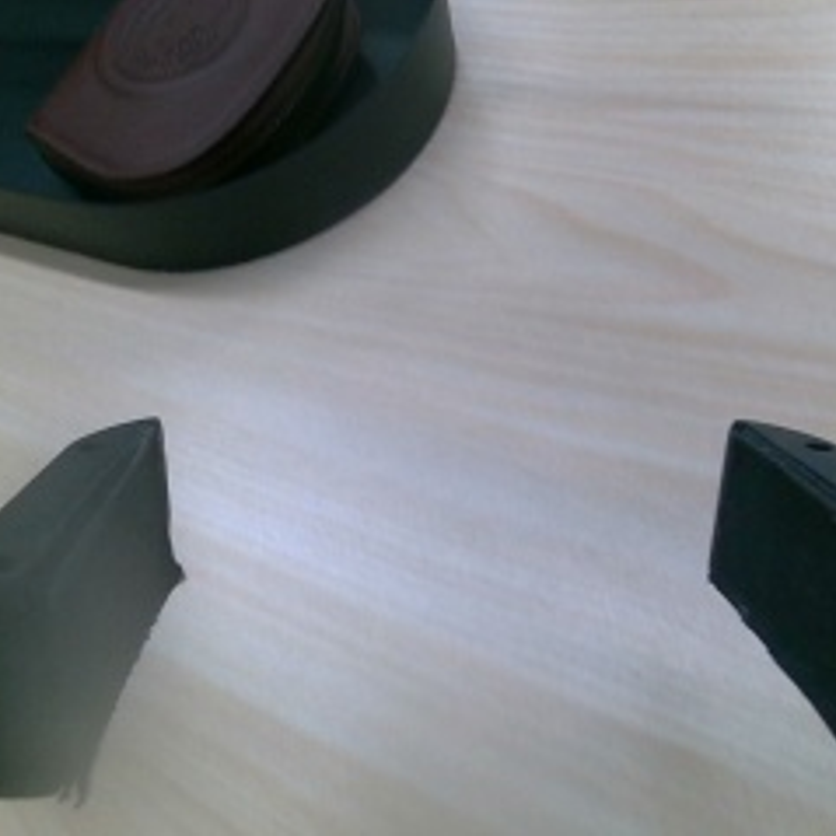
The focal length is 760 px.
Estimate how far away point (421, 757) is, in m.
0.150
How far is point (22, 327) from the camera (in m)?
0.236
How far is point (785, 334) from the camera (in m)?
0.175
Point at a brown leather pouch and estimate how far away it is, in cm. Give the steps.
Location: (208, 75)
Edges: (50, 96), (334, 96)
Apparent span = 334 - 50 = 284 px
Real span: about 9.2 cm
Distance from the camera = focal length * real span / apparent span = 760 * 9.2 / 284 = 24.6 cm
